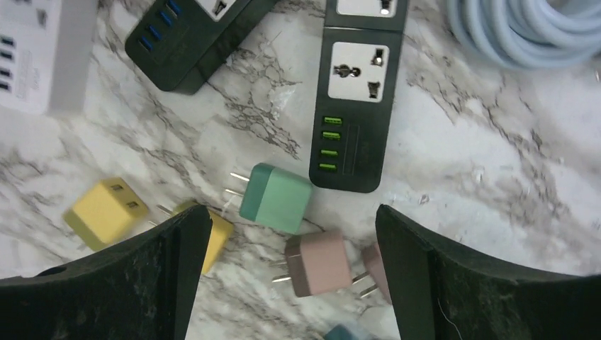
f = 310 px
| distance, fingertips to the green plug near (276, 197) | 2.8 inches. |
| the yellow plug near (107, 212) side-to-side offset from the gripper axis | 5.6 inches to the left. |
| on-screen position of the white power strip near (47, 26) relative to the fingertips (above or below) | Above. |
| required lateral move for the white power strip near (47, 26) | Left. |
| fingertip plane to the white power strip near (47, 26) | 5.2 inches. |
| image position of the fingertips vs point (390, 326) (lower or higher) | Higher. |
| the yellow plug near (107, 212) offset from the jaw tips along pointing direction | 1.8 inches. |
